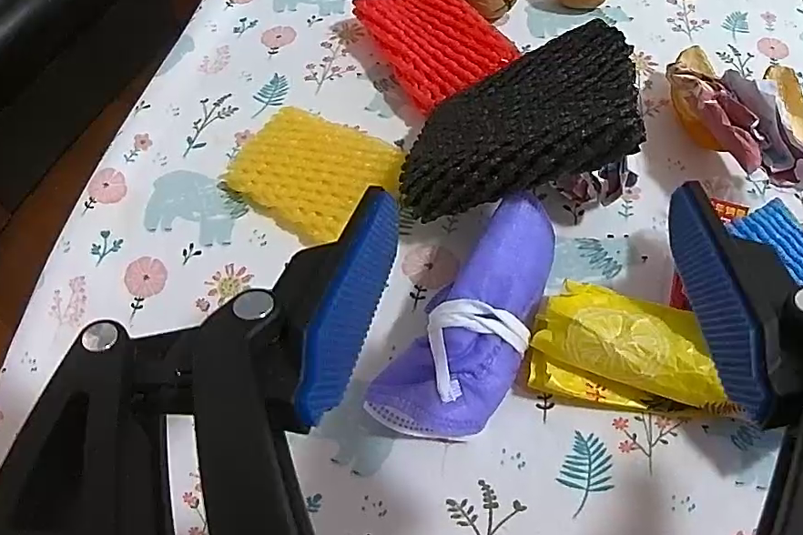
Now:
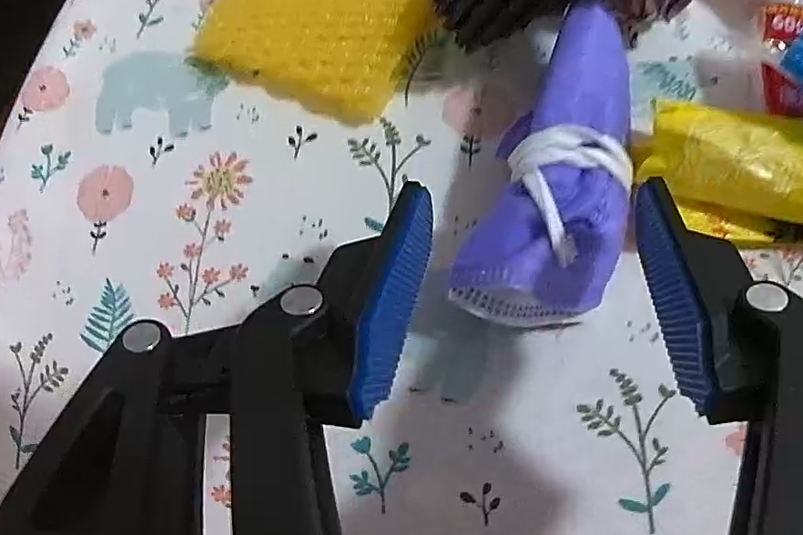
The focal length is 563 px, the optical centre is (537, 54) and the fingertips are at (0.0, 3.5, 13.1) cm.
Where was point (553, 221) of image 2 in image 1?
[441, 370]
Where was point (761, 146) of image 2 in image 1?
[638, 335]
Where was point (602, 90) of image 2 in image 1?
[511, 273]
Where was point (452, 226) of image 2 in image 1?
[387, 351]
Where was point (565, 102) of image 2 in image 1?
[478, 280]
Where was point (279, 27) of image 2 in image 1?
[288, 177]
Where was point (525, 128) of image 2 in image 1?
[446, 294]
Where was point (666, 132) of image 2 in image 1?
[557, 314]
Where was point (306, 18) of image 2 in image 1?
[309, 173]
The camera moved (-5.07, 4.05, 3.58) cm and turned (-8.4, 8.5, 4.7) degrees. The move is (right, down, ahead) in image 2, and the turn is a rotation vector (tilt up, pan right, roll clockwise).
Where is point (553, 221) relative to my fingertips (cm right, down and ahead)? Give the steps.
Same point in image 1: (441, 370)
Lens distortion: large, but it has little effect on this depth
With the camera's turn undone = (441, 370) rotated by (8.4, -8.5, -4.7) degrees = (384, 287)
Parallax in x = 384 - 553 = -169 px
Pixels from centre = 384 - 537 = -153 px
Depth = (focal length · move right - pixels from centre · move ahead) / parallax = (563 · (-5.07) - (-153) · 3.58) / (-169) = (-2854.41 - (-547.74)) / (-169) = -2306.67 / (-169) = 13.6 cm
Right of the camera ≈ 0.4 cm
Down from the camera ≈ 4.2 cm
Offset = (right, down, depth) - fingertips = (0.4, 4.2, 13.6) - (0.0, 3.5, 13.1) = (0.4, 0.7, 0.5) cm
Is that point where the fingertips would close? yes
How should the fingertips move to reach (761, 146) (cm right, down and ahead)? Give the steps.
Same point in image 1: (638, 335)
Lens distortion: large, but it has little effect on this depth
With the camera's turn undone = (638, 335) rotated by (8.4, -8.5, -4.7) degrees = (568, 229)
Parallax in x = 568 - 761 = -193 px
Pixels from centre = 568 - 537 = 31 px
Depth = (focal length · move right - pixels from centre · move ahead) / parallax = (563 · (-5.07) - 31 · 3.58) / (-193) = (-2854.41 - 110.98) / (-193) = -2965.39 / (-193) = 15.4 cm
Right of the camera ≈ 6.5 cm
Down from the camera ≈ 2.7 cm
Offset = (right, down, depth) - fingertips = (6.5, 2.7, 15.4) - (0.0, 3.5, 13.1) = (6.5, -0.8, 2.3) cm
Is that point where the fingertips would close? no
